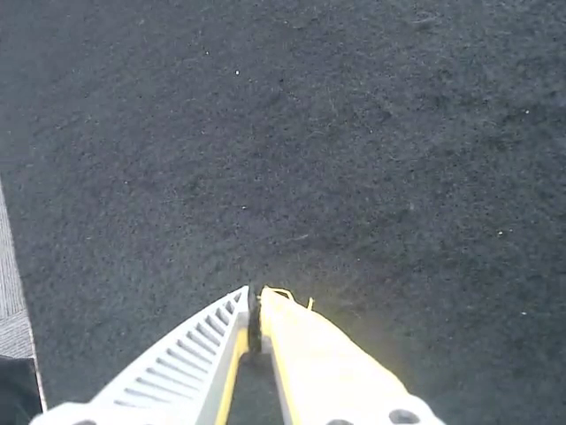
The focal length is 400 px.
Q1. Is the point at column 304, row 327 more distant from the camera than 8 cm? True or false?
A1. True

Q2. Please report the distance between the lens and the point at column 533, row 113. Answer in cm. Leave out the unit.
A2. 15.3

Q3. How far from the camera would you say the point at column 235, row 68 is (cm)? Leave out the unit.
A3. 18.4

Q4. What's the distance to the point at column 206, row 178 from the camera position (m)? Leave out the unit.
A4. 0.170

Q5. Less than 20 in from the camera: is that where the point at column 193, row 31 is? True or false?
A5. True

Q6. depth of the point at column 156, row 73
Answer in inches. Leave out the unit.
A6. 7.5

